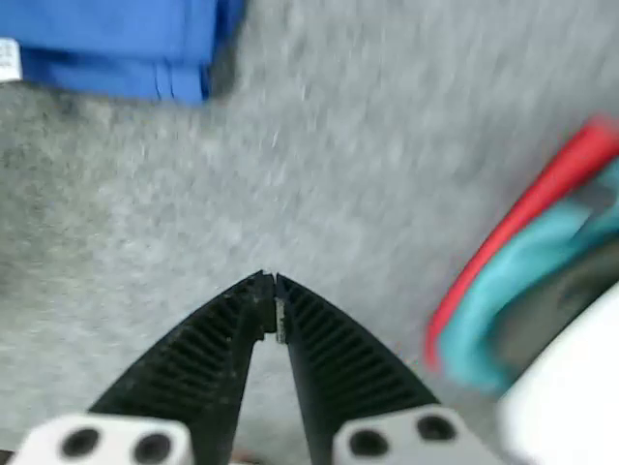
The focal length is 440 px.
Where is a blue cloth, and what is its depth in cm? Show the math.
Location: (138, 48)
Endpoints: (21, 51), (215, 51)
Apparent size = 215 - 21 = 194 px
Real size: about 8.4 cm
Depth = focal length * real size / apparent size = 440 * 8.4 / 194 = 19.1 cm
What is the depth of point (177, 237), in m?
0.224
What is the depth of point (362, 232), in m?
0.220
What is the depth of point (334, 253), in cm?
22.5
